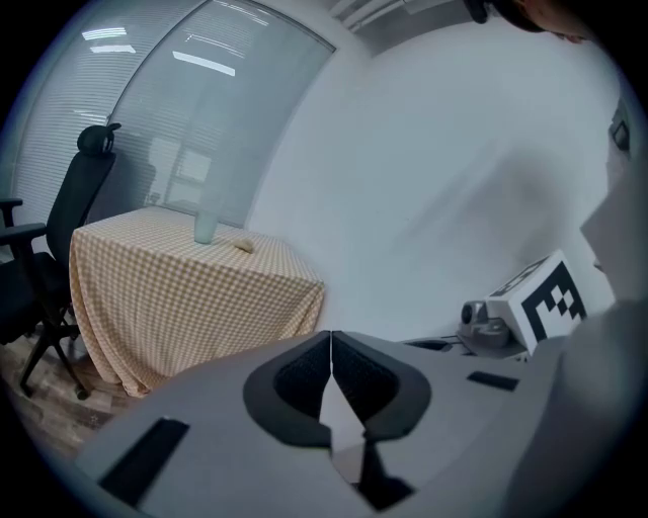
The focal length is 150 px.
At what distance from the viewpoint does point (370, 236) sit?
1.586 feet

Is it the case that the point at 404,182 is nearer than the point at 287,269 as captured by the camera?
Yes

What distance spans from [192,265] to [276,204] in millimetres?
716

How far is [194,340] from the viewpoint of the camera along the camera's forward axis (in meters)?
0.37

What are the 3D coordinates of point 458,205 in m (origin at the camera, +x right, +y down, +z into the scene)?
(0.325, -0.130, 0.295)

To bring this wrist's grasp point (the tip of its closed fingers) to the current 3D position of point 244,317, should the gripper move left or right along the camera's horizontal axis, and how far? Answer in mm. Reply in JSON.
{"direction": "left", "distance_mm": 267}

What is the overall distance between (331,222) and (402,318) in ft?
1.47

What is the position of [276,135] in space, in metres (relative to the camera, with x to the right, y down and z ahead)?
(-0.298, -0.759, 0.762)

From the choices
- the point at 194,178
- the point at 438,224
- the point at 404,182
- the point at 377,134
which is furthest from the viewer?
the point at 194,178

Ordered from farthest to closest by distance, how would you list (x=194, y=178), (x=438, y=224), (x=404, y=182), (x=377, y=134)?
(x=194, y=178) → (x=377, y=134) → (x=404, y=182) → (x=438, y=224)

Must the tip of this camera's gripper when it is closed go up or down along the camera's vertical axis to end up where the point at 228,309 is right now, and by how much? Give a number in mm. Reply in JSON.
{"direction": "down", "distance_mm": 97}

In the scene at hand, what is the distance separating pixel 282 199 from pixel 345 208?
1.759 ft

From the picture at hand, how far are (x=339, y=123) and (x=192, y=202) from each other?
0.90 metres

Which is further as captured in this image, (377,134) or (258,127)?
(258,127)

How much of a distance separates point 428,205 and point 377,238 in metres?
0.18

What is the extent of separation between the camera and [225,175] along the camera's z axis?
2.355 ft

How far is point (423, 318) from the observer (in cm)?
34.2

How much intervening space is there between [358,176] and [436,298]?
48.4 cm

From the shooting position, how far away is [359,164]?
52.4 centimetres

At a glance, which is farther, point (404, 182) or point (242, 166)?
point (242, 166)

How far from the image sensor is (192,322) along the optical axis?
0.35 meters

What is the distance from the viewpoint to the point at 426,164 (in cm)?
34.5

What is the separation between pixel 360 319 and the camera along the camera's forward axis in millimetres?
475

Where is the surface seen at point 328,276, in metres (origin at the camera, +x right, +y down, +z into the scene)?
(0.012, 0.074, 0.617)

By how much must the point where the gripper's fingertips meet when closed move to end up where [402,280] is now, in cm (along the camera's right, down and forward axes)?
(20.4, 0.8, 28.4)

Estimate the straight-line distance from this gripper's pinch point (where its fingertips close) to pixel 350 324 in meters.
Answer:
0.43

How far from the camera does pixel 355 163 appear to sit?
0.54 m
